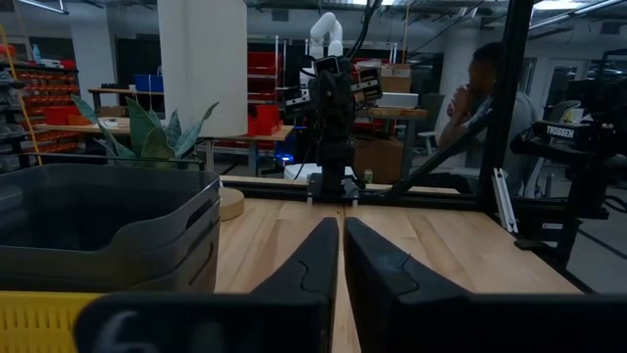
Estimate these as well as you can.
claw tip to the yellow basket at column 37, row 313 distance = 23.9 cm
